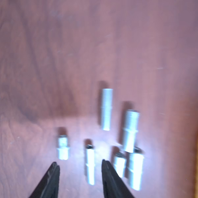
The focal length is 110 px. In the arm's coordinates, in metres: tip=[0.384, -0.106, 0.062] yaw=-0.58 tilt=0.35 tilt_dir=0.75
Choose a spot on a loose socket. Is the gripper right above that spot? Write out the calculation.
Loose socket: at (90, 164)
Going straight down, the gripper lands at: (79, 136)
Gap right in the picture ≈ 0.014 m
Gap up in the picture ≈ -0.032 m
Picture right, in the arm's axes = (cos(yaw), sin(yaw)) = (cos(-0.58), sin(-0.58)) = (0.836, -0.548)
Picture up, in the arm's axes = (-sin(yaw), cos(yaw)) = (0.548, 0.836)
Move = gap right * picture right + gap up * picture up = 0.014 * (0.836, -0.548) + (-0.032) * (0.548, 0.836) = (-0.006, -0.034) m
New position = tip + move = (0.384, -0.106) + (-0.006, -0.034) = (0.378, -0.140) m
Length of the move = sqrt((-0.006)^2 + (-0.034)^2) = 0.035 m
Lined up (within 0.02 m)? 0.035 >= 0.02, so no
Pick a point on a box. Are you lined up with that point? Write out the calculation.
Box: at (130, 130)
Going straight down, the gripper lands at: (79, 136)
Gap right in the picture ≈ 0.063 m
Gap up in the picture ≈ 0.009 m
Picture right, in the arm's axes = (cos(yaw), sin(yaw)) = (cos(-0.58), sin(-0.58)) = (0.836, -0.548)
Picture up, in the arm's axes = (-sin(yaw), cos(yaw)) = (0.548, 0.836)
Move = gap right * picture right + gap up * picture up = 0.063 * (0.836, -0.548) + 0.009 * (0.548, 0.836) = (0.058, -0.027) m
New position = tip + move = (0.384, -0.106) + (0.058, -0.027) = (0.442, -0.133) m
Length of the move = sqrt(0.058^2 + (-0.027)^2) = 0.064 m
Lined up (within 0.02 m)? 0.064 >= 0.02, so no
